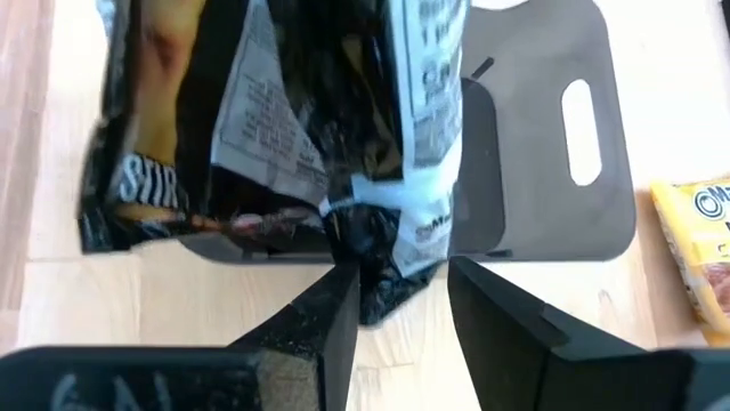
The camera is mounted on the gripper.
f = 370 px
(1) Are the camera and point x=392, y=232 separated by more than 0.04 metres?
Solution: yes
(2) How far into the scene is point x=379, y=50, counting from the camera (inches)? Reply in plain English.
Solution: The camera sees point x=379, y=50 at a depth of 2.5 inches.
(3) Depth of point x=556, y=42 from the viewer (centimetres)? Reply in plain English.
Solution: The camera is separated from point x=556, y=42 by 28.4 centimetres.
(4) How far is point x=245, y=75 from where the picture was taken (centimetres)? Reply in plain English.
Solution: Along the camera's viewing axis, point x=245, y=75 is 9.7 centimetres out.
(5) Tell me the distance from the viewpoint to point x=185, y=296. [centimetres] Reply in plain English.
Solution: Point x=185, y=296 sits 18.2 centimetres from the camera.
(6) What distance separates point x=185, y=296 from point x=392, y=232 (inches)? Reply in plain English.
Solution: Point x=185, y=296 and point x=392, y=232 sit about 5.4 inches from each other.
